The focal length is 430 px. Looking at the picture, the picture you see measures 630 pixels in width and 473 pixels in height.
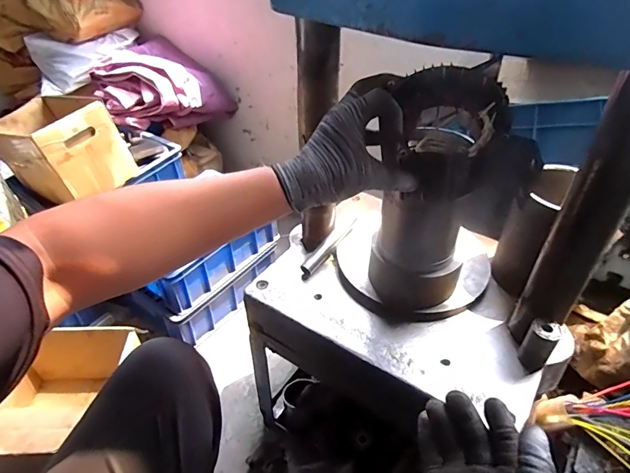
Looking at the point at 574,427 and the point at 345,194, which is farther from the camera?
the point at 574,427

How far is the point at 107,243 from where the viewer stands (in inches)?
14.98

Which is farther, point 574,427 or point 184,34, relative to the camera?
point 184,34

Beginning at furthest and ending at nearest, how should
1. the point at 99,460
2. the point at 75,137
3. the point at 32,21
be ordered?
the point at 32,21 > the point at 75,137 > the point at 99,460

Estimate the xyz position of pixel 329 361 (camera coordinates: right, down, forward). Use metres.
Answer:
(0.027, 0.231, 0.785)

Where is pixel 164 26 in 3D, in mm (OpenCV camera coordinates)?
(-550, -764, 1552)

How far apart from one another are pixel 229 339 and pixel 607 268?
941mm

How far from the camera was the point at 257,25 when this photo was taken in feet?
4.42

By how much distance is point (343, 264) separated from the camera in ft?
2.54

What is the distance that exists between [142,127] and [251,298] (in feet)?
2.88

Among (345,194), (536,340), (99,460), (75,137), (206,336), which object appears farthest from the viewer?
(206,336)

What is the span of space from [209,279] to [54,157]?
45.0 cm

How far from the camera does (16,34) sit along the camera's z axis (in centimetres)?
153.2

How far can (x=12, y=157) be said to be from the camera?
3.314 ft

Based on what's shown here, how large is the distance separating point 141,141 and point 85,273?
100.0 cm

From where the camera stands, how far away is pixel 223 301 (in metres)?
1.19

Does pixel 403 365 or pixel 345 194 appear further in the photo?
pixel 403 365

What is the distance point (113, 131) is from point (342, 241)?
67.9 cm

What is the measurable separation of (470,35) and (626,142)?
202 millimetres

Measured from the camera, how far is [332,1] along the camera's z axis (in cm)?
48.8

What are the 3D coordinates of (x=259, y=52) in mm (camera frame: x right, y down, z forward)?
(-182, -602, 1402)

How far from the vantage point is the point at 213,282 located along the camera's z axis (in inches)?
44.49

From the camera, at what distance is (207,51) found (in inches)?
59.89
